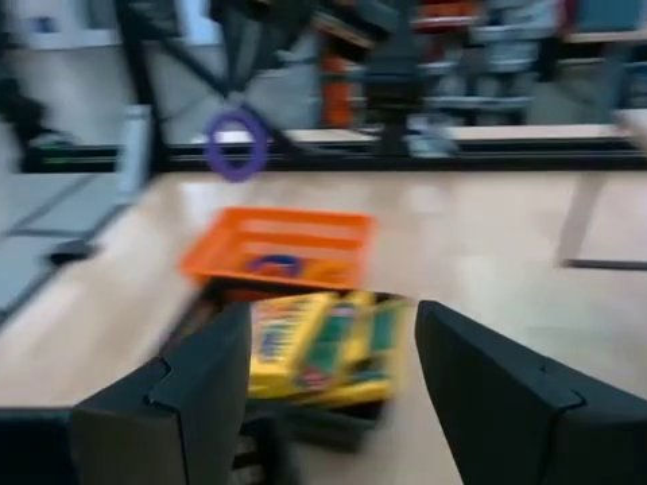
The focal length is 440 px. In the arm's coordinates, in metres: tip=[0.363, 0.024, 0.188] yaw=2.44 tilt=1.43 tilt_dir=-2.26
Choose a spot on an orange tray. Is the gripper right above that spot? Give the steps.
Orange tray: at (322, 237)
Where the gripper would land: below the picture
Gap right in the picture ≈ 0.009 m
Gap up in the picture ≈ 0.294 m
Picture right, in the arm's axes = (cos(yaw), sin(yaw)) = (cos(2.44), sin(2.44)) = (-0.764, 0.645)
Picture up, in the arm's axes = (-sin(yaw), cos(yaw)) = (-0.645, -0.764)
Move = gap right × picture right + gap up × picture up = 0.009 × (-0.764, 0.645) + 0.294 × (-0.645, -0.764) = (-0.197, -0.219) m
Goal = tip + move = (0.363, 0.024) + (-0.197, -0.219) = (0.166, -0.195) m
Distance to move = √((-0.197)² + (-0.219)²) = 0.295 m
Lined up (within 0.02 m)? 0.295 ≥ 0.02, so no
